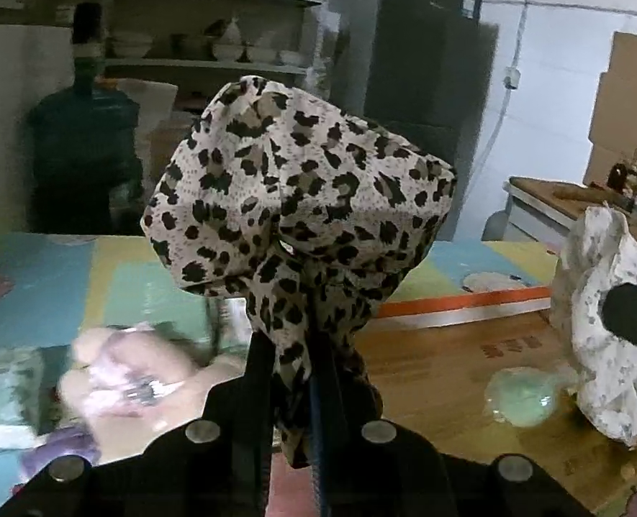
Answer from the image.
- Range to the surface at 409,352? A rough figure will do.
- roughly 0.36 metres
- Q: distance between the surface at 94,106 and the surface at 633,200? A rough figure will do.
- roughly 1.69 metres
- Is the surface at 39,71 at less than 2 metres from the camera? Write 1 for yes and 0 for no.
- 1
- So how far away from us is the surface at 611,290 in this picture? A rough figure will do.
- roughly 0.14 metres
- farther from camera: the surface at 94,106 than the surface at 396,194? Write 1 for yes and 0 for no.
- 1
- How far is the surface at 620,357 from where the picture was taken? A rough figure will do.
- roughly 0.13 metres
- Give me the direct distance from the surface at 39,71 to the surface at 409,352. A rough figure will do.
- roughly 1.04 metres
